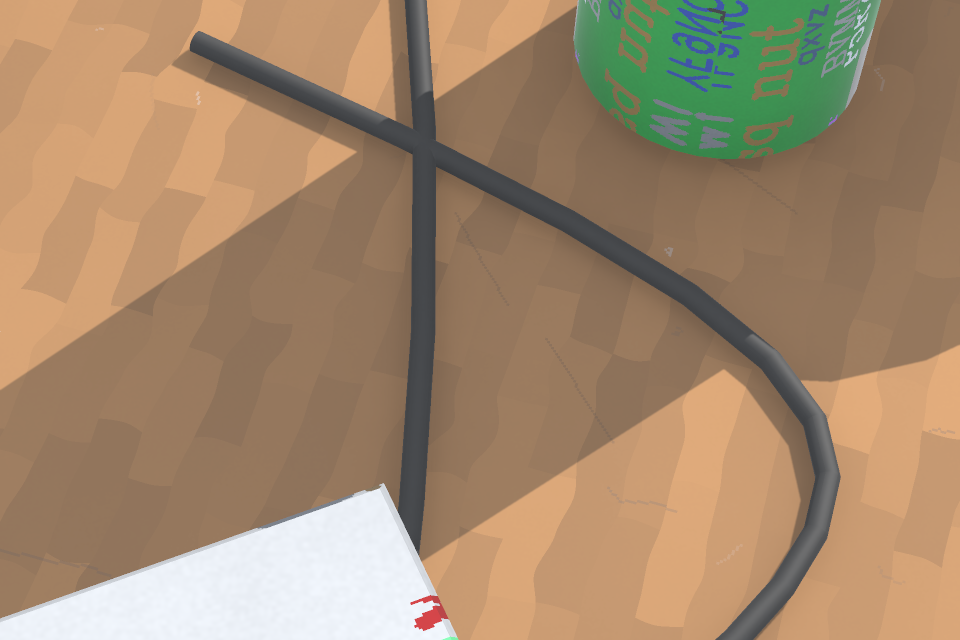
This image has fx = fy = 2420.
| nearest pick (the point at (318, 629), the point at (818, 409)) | point at (318, 629) |
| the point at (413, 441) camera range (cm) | 47.7 |
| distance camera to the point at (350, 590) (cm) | 22.5 |
